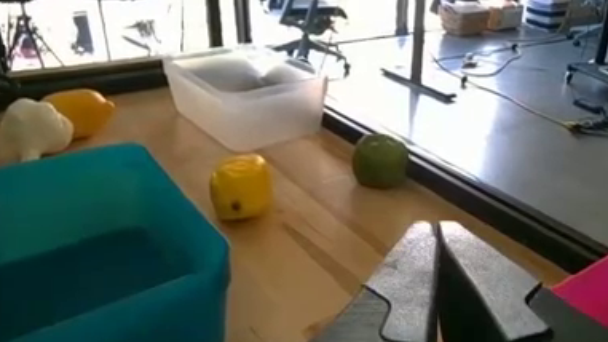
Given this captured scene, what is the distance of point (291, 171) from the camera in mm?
508

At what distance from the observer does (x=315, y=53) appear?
12.730 feet

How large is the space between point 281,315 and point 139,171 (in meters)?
0.160

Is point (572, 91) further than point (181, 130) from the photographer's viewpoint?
Yes

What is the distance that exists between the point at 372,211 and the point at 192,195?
158 millimetres

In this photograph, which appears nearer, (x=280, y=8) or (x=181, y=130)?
(x=181, y=130)

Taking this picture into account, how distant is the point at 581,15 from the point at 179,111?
531.0 centimetres

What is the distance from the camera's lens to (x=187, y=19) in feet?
12.046

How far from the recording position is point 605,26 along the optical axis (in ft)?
11.737

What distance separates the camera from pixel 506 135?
2747mm

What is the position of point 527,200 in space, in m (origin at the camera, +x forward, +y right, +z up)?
(2.108, 0.960, -0.130)

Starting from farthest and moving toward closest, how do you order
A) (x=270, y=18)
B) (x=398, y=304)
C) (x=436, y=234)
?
1. (x=270, y=18)
2. (x=436, y=234)
3. (x=398, y=304)

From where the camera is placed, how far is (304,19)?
3.557 metres

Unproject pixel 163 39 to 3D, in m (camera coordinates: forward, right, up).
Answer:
(3.780, -0.954, 0.919)

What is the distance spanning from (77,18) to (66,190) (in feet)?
11.838

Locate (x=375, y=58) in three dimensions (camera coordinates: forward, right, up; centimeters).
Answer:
(394.6, 56.1, 87.0)

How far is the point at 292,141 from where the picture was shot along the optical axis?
57.1 centimetres

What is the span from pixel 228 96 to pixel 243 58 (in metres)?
0.190

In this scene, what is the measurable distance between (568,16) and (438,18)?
141.2 cm

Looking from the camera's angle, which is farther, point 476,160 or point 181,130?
point 476,160

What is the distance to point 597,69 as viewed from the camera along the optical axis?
3393mm

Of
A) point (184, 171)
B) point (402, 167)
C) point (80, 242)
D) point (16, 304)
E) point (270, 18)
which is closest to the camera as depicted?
point (16, 304)

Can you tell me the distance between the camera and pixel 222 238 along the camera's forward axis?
285 millimetres
